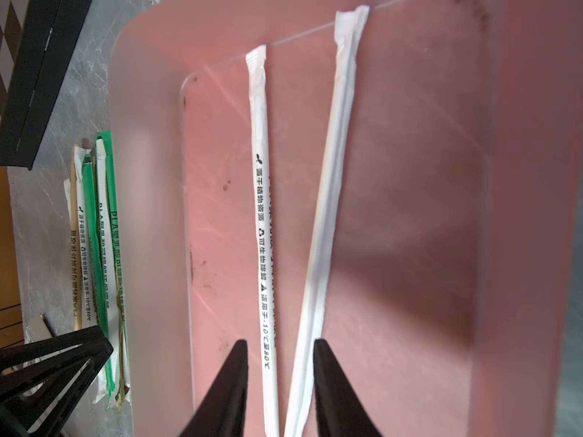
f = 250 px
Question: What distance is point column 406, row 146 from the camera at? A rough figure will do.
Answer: 10 centimetres.

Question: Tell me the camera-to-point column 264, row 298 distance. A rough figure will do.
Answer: 14 centimetres.

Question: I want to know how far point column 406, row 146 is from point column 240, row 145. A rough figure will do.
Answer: 9 centimetres.

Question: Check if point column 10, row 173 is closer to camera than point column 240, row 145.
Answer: No.

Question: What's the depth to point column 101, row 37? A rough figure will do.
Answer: 21 centimetres.

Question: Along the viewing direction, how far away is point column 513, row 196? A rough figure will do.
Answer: 9 centimetres.

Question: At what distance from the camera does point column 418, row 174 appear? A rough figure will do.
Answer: 10 centimetres.

